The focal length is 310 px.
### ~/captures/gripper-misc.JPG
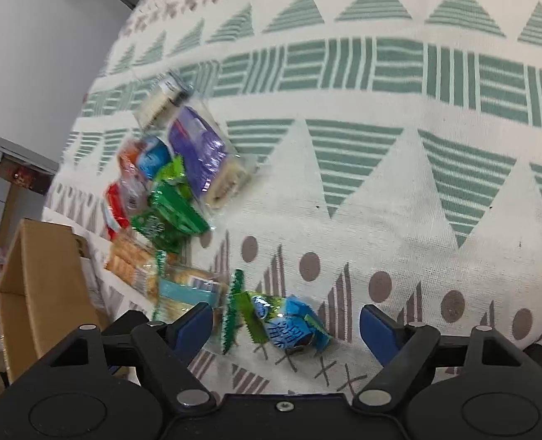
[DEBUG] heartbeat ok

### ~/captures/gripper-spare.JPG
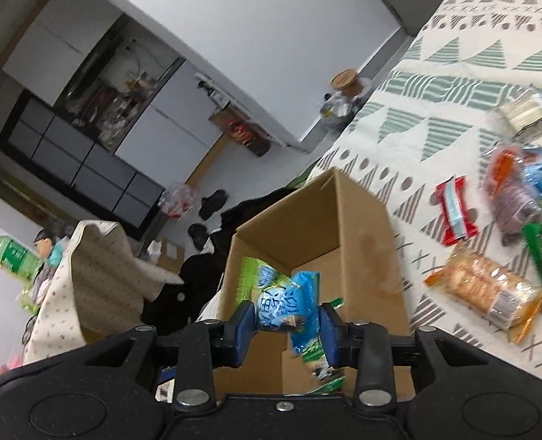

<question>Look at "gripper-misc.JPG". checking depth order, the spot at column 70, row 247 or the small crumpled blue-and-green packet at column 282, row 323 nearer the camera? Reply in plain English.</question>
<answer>The small crumpled blue-and-green packet at column 282, row 323, I think.</answer>
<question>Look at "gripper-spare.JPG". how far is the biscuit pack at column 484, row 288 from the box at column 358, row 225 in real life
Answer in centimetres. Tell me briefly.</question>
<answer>My estimate is 10.8 cm.</answer>
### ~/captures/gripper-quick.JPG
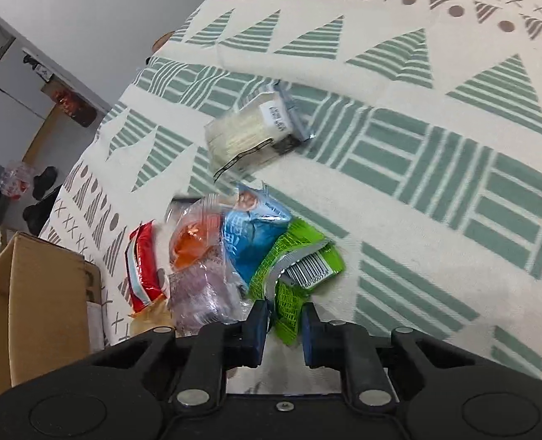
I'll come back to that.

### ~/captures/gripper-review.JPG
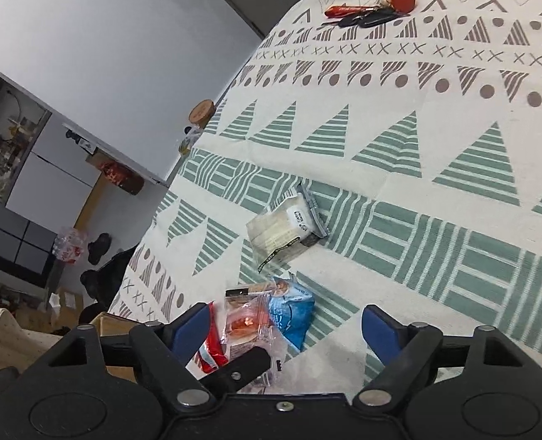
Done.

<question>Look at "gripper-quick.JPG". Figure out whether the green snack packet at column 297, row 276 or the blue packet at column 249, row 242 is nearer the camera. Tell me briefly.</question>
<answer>Pretty sure it's the green snack packet.</answer>
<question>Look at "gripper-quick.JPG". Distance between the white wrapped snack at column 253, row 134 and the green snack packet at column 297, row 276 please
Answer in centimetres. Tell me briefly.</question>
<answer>About 10.2 cm.</answer>
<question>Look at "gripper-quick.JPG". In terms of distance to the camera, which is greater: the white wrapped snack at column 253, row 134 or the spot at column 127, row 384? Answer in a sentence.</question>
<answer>It would be the white wrapped snack at column 253, row 134.</answer>
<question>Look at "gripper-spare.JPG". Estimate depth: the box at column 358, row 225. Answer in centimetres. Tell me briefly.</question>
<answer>It's 23.3 cm away.</answer>
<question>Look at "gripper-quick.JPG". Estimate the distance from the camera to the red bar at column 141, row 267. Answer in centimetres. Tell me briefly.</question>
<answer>20.9 cm from the camera.</answer>
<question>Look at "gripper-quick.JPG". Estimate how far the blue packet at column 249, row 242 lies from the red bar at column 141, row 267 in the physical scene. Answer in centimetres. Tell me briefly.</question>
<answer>Just about 9.6 cm.</answer>
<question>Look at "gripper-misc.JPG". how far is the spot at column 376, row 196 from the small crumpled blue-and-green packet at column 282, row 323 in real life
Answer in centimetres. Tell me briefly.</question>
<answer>Close to 9.0 cm.</answer>
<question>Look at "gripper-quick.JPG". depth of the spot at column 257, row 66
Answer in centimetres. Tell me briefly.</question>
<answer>Depth: 25.2 cm.</answer>
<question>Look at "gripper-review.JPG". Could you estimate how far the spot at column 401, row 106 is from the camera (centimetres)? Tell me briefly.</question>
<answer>Looks like 25.5 cm.</answer>
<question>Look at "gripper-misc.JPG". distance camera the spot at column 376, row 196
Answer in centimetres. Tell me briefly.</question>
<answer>It's about 17.6 cm away.</answer>
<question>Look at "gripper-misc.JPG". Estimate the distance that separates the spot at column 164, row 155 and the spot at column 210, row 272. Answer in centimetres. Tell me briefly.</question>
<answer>I'd say 12.6 cm.</answer>
